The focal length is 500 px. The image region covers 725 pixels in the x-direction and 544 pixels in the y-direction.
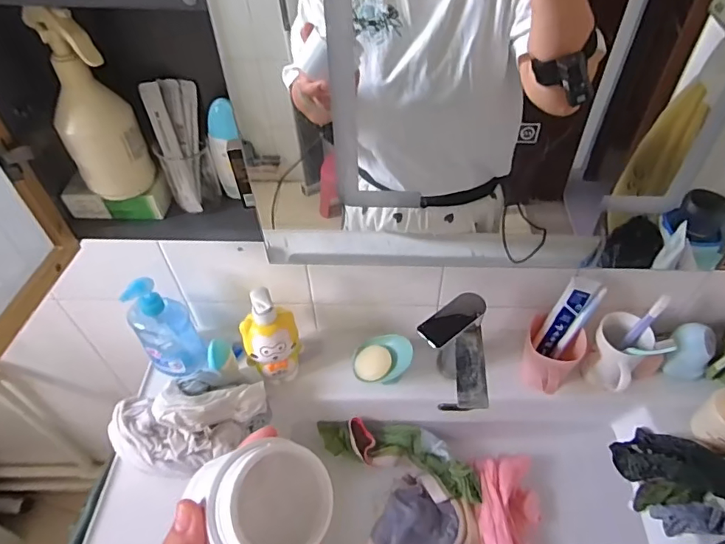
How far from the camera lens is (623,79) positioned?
6.738ft

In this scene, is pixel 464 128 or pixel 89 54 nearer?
pixel 89 54

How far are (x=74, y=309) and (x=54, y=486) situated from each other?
0.89 m

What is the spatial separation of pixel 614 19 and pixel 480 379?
1.67m

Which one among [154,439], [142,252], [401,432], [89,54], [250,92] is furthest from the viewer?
[250,92]

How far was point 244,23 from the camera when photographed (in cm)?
192.7

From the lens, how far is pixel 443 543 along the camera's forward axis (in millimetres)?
689

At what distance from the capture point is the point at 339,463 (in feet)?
2.55

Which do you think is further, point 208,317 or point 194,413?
point 208,317

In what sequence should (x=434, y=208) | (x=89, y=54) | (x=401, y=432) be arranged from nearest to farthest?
(x=89, y=54)
(x=401, y=432)
(x=434, y=208)

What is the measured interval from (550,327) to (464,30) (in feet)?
1.57

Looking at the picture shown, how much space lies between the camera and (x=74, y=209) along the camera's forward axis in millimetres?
557

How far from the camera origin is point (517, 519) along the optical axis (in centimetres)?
72.2

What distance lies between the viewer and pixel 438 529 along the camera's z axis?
2.294ft

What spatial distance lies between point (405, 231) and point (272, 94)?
1.34 m

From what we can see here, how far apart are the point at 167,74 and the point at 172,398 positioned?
0.41 m

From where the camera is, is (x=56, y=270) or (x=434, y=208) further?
(x=434, y=208)

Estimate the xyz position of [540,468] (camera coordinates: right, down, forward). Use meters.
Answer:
(0.285, 0.313, 0.762)

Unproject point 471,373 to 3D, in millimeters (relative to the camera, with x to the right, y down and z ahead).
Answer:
(147, 136, 649)

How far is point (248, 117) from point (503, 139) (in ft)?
4.78

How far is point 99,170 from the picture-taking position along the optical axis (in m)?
0.51

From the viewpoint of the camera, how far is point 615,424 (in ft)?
2.56

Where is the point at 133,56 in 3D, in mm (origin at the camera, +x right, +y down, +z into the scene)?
(-214, -202, 493)
